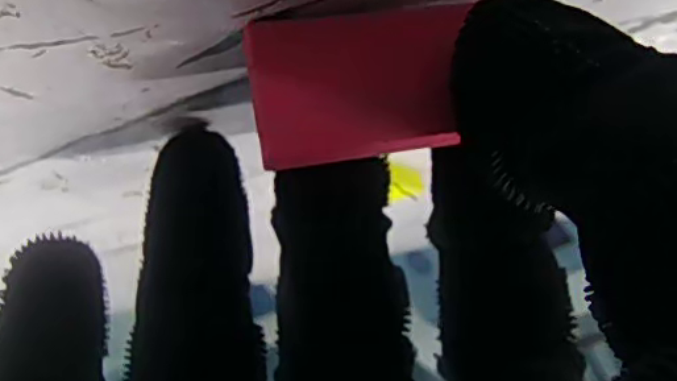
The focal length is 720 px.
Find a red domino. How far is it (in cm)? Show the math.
Pixel: (351, 83)
Opposite edges: (363, 12), (380, 156)
Size in the image = √((380 - 363)² + (156 - 12)²) = 145 px
Real size ≈ 2.1 cm
Depth = focal length × real size / size in the image = 720 × 2.1 / 145 = 10.4 cm
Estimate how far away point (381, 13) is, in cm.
10.3
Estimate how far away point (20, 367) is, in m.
0.117
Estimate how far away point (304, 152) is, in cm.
10.2
